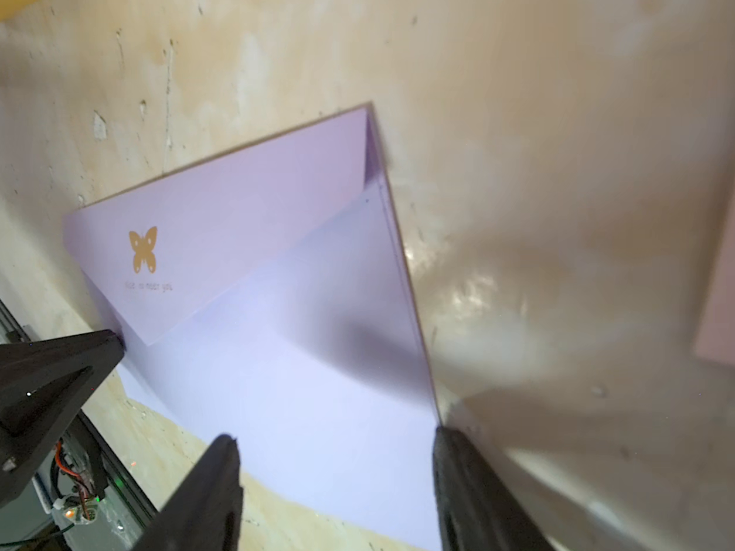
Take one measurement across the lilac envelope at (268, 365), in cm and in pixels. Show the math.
Actual span ≈ 12.3 cm
Opposite edges: (211, 160), (308, 507)
Span in pixels = √((308 - 211)² + (507 - 160)²) = 360 px
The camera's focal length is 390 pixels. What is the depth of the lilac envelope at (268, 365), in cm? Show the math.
Distance = focal length · actual span / span in pixels = 390 · 12.3 / 360 = 13.3 cm
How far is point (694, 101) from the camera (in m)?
0.053
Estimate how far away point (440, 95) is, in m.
0.074
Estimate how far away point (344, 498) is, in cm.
13.2
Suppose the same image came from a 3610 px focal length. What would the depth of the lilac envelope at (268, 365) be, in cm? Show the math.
Distance = focal length · actual span / span in pixels = 3610 · 12.3 / 360 = 123.3 cm
